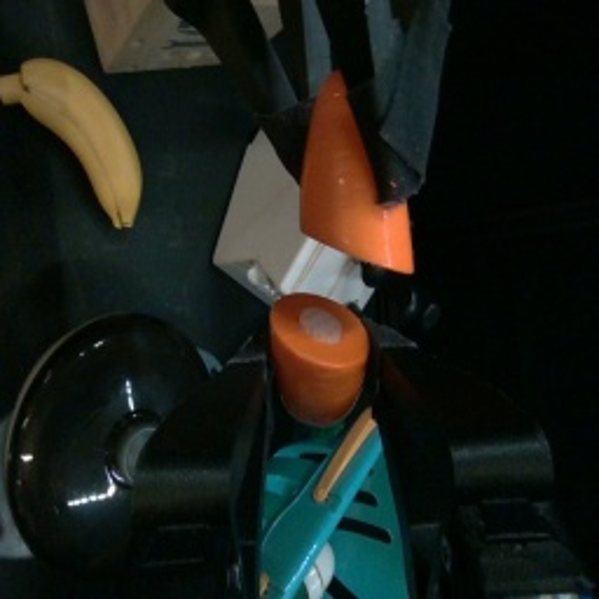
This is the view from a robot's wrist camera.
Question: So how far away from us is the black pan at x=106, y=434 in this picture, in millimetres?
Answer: 201 millimetres from the camera.

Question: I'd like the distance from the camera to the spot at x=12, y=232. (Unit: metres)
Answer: Roughly 0.230 metres from the viewpoint.

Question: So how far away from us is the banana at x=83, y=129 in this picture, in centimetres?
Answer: Estimated at 22.8 centimetres.

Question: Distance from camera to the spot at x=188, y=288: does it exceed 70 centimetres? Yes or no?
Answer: no

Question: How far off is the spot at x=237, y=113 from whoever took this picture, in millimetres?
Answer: It's about 351 millimetres away.

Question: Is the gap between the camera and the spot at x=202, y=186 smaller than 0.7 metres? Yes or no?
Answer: yes

